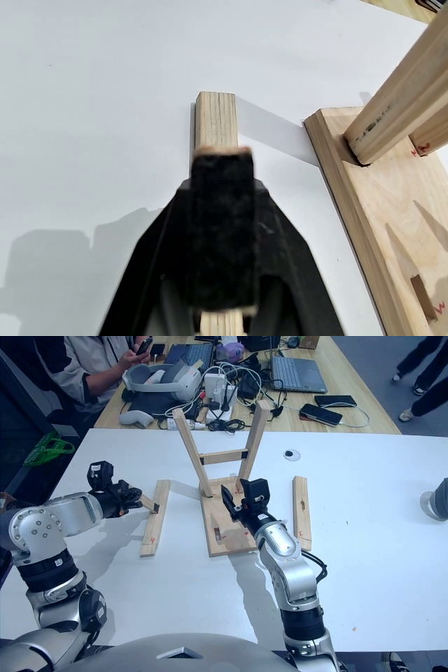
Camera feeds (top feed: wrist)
When you look at this photo, can you tell me which of the two, the short crossbar near (215, 119) or point (201, 176), is positioned farther away from the camera that took it?
short crossbar near (215, 119)
How far does the camera sit from point (137, 182) (inches)? Just the number.
6.6
Is point (53, 270) nearer to the point the photo was taken from than point (424, 14)?
Yes
Is point (96, 207) nearer the camera than point (99, 91) is?
Yes
i need the depth for point (104, 186)
Measure in inches. Just the number.
6.3
